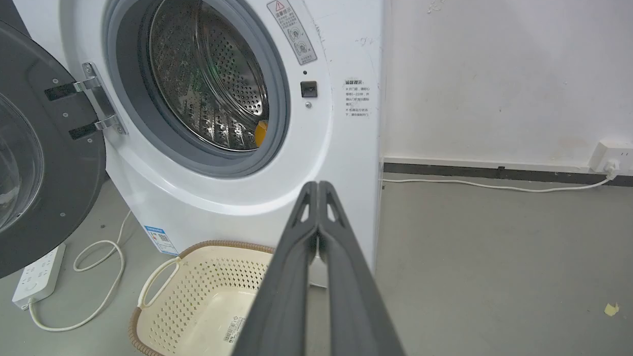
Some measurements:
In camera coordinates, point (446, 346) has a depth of 0.488 m.
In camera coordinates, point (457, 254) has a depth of 0.655 m.
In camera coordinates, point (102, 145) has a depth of 0.473 m.
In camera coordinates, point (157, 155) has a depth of 0.509 m.
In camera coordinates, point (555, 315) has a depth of 0.507 m.
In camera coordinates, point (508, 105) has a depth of 0.739 m.
